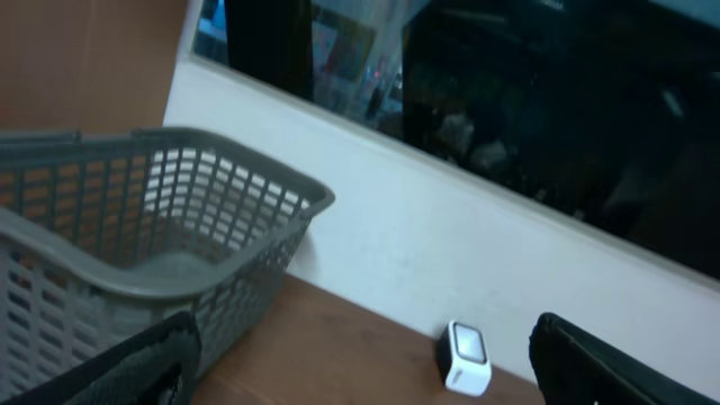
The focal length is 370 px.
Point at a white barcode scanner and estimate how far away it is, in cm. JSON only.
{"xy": [461, 354], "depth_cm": 72.9}
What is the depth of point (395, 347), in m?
0.78
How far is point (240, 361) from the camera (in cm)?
59.0
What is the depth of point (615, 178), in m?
0.73
